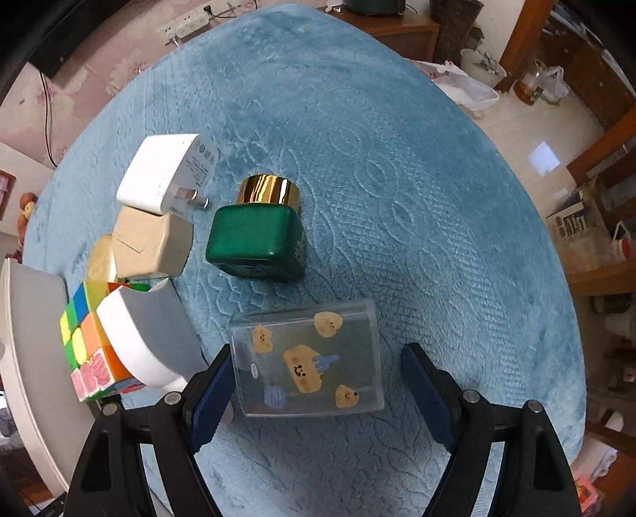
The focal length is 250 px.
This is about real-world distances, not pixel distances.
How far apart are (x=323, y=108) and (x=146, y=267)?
147 mm

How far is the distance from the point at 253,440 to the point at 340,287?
102 mm

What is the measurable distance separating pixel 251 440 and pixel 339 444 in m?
0.051

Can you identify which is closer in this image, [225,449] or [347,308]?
[347,308]

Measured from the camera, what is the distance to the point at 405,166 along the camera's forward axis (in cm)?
12.4

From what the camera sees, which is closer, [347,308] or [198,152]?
[347,308]

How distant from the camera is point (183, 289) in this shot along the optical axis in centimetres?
13.2

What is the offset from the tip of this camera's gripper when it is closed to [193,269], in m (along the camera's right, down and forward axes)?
(-0.077, -0.044, 0.003)

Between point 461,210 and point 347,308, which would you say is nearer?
point 347,308

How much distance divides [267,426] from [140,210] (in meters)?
0.147

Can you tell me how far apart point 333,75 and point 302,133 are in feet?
0.216

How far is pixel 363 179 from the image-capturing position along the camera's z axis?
0.126 m

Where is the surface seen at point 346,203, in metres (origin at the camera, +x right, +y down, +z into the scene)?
(0.013, -0.041, 0.125)

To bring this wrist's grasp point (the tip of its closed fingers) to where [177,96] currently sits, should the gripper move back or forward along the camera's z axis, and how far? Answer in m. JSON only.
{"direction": "forward", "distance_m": 0.029}

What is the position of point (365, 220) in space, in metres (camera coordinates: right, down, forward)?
(0.023, -0.031, 0.123)

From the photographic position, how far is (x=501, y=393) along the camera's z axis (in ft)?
0.340

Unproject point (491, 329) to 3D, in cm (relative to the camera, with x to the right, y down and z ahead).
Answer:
(9.3, 2.7, 10.9)

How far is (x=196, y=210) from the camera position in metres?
0.136

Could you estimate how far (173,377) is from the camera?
9.0cm

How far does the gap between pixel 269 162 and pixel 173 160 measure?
0.059 metres

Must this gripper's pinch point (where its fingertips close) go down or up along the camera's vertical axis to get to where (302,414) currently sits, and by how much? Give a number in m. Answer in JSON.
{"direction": "down", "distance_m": 0.019}

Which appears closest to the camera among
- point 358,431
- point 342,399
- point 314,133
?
point 342,399

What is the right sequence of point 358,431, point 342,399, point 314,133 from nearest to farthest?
point 342,399
point 358,431
point 314,133

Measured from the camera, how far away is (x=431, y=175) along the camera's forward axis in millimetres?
122

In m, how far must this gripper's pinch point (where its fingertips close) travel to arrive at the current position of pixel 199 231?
0.101

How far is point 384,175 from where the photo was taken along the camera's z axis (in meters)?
0.125

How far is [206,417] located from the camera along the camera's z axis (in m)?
0.068
